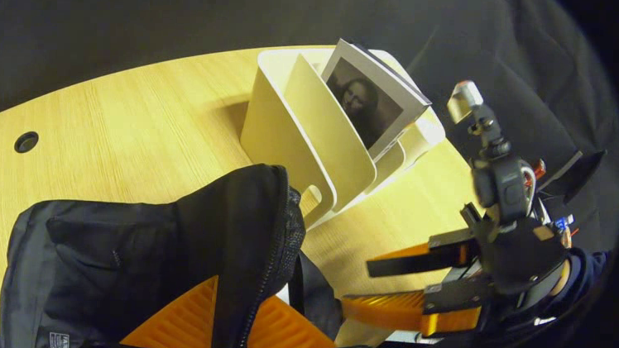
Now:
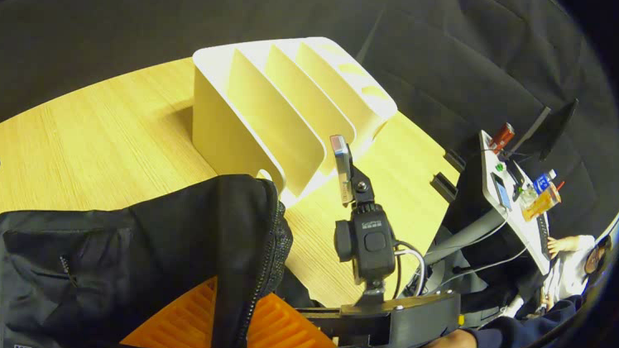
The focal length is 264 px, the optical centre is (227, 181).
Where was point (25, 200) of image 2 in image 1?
[62, 180]
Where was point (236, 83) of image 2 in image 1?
[295, 89]
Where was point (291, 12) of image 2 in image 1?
[350, 18]
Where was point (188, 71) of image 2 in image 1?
[241, 66]
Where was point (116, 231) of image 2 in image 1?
[163, 227]
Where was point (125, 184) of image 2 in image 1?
[168, 176]
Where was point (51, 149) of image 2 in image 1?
[94, 130]
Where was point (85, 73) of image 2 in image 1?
[136, 55]
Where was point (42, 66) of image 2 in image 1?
[92, 44]
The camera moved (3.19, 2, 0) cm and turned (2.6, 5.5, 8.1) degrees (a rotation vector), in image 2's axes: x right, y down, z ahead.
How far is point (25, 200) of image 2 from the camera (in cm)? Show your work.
In image 1: (62, 180)
Lens distortion: too large to triangulate
Depth ~ 36.0 cm
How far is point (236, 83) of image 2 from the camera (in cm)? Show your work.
In image 1: (295, 89)
Lens distortion: too large to triangulate
Depth ~ 41.1 cm
